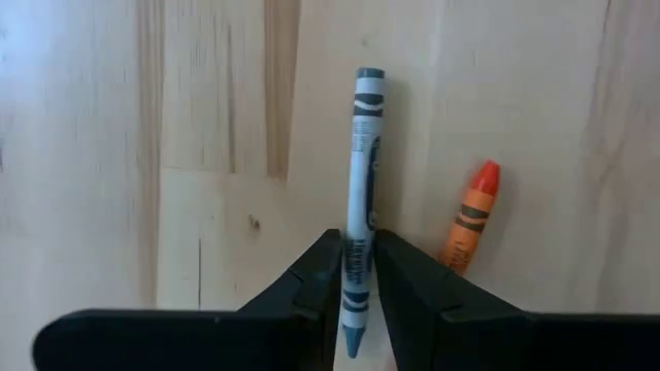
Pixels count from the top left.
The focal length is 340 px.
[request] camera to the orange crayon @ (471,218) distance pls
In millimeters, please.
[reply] 90
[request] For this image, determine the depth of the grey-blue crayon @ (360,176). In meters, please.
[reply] 0.090
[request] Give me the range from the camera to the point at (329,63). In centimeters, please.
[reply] 9.2
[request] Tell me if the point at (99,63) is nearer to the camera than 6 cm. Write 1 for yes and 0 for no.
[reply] 0
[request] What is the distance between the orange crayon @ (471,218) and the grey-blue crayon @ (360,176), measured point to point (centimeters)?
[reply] 3.2
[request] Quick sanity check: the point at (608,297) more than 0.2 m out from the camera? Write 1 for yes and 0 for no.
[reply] 0
